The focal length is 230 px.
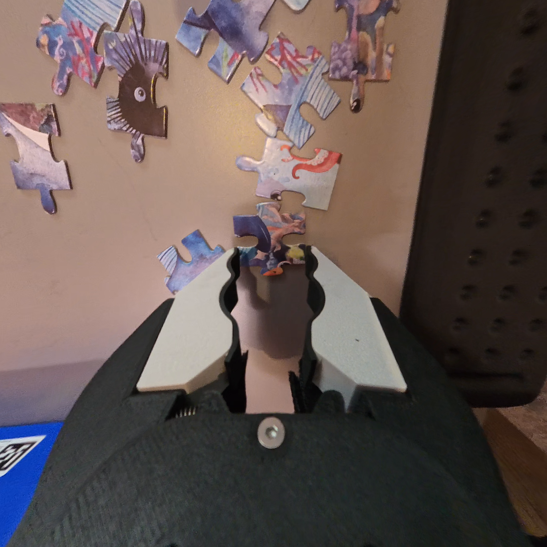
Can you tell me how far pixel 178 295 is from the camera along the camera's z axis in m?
0.094

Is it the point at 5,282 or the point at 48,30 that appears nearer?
the point at 48,30

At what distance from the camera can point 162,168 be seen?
0.142 meters

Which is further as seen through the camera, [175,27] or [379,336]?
[175,27]

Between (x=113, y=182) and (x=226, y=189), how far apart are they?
0.232ft

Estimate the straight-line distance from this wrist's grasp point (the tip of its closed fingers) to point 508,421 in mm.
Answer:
618

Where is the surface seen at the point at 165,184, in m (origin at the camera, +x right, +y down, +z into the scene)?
(-0.068, -0.056, 0.144)

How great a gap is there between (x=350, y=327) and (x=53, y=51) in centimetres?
20.9

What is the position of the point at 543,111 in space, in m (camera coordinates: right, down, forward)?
(0.133, -0.080, 0.113)

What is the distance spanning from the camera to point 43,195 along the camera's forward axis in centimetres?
14.6

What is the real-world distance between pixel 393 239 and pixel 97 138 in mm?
196

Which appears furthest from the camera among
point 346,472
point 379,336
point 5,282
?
point 5,282

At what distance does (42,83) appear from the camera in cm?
13.1

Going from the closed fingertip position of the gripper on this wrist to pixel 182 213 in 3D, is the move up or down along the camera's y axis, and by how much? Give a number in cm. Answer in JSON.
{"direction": "up", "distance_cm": 2.3}

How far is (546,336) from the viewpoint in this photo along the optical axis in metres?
0.146

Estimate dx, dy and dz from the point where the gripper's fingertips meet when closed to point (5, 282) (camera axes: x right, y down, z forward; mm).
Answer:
(-190, 22, 11)

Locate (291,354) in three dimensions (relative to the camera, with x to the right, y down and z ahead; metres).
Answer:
(0.014, 0.062, 0.176)

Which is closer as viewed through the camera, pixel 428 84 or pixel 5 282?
pixel 428 84

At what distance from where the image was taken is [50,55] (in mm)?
127

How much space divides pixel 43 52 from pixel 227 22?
10.3cm

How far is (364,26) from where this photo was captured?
12.1cm

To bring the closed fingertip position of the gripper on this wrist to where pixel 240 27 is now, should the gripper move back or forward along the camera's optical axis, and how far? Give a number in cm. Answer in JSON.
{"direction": "back", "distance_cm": 3.0}

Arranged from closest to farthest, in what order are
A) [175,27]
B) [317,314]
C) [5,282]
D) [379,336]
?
[379,336] → [317,314] → [175,27] → [5,282]

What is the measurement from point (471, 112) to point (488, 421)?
584 millimetres

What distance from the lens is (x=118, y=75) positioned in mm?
129

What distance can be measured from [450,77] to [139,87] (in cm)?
16.9

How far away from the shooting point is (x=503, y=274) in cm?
13.6
